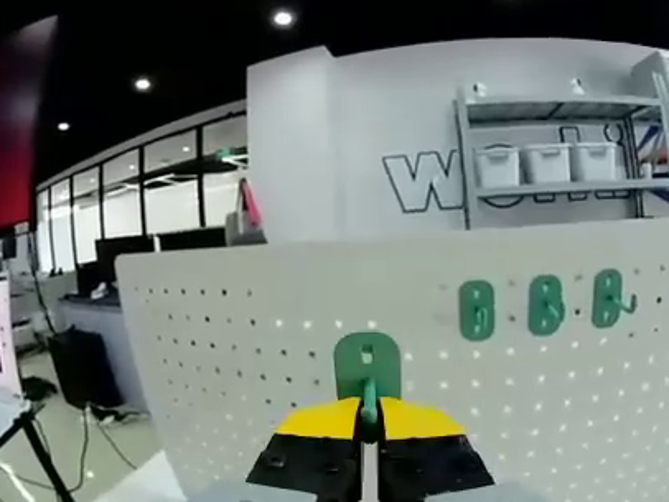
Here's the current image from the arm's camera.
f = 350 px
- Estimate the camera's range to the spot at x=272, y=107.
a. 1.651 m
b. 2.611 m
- b
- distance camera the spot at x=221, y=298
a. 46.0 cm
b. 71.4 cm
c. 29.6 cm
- c
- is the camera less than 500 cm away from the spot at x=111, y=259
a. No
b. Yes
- b
